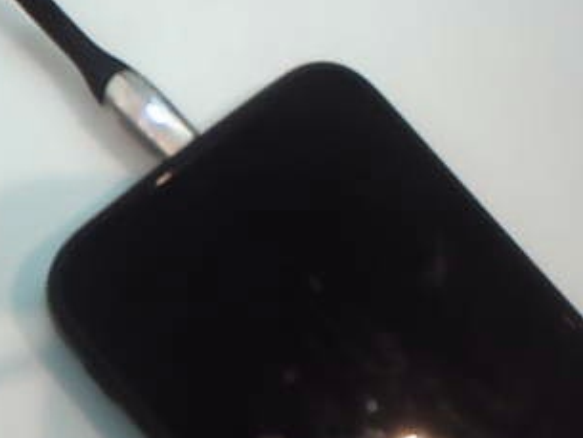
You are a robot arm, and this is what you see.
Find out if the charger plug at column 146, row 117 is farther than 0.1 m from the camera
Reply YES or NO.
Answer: YES.
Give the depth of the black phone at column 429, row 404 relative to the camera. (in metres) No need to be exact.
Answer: 0.16
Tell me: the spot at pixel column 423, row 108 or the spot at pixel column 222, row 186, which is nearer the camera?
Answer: spot at pixel column 222, row 186
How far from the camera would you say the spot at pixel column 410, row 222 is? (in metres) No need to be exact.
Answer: 0.17
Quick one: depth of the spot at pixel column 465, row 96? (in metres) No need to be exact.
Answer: 0.20
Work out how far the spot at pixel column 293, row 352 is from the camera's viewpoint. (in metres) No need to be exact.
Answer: 0.16
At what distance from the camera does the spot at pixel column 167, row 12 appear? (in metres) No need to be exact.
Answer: 0.18
